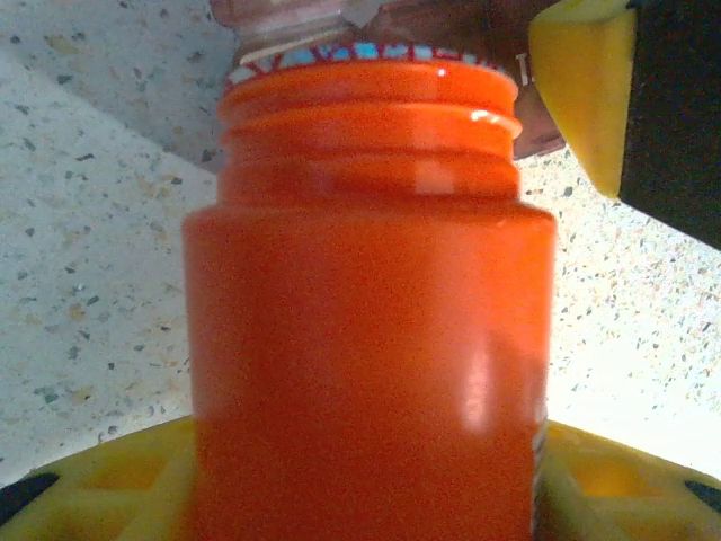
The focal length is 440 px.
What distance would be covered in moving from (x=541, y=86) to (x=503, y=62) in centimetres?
1.0

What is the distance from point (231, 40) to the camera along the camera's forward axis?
96 mm

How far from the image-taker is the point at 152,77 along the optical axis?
0.092 metres

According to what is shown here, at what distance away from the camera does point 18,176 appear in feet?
0.283

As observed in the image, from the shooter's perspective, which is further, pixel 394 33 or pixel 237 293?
pixel 394 33

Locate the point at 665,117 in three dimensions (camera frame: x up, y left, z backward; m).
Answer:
(0.024, -0.049, -0.069)

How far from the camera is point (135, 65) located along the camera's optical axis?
90mm

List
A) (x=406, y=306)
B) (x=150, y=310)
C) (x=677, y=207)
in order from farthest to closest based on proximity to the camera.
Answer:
(x=150, y=310)
(x=677, y=207)
(x=406, y=306)

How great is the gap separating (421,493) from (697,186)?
0.067m

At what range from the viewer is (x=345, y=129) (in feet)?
0.170

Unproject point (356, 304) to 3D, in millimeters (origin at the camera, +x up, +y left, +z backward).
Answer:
(-4, 0, -50)

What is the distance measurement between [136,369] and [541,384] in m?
0.089

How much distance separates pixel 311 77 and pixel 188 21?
60 mm

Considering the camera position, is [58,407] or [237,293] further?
[58,407]

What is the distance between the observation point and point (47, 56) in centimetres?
8.4

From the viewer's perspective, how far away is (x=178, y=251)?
3.97 inches

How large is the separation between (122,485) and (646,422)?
206 mm

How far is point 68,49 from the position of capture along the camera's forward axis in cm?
8.5

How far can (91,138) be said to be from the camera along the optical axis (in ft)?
0.295

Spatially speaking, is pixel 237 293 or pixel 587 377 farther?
pixel 587 377

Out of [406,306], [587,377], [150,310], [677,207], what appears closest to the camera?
[406,306]

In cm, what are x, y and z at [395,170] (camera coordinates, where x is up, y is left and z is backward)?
(1.2, -0.4, -5.2)
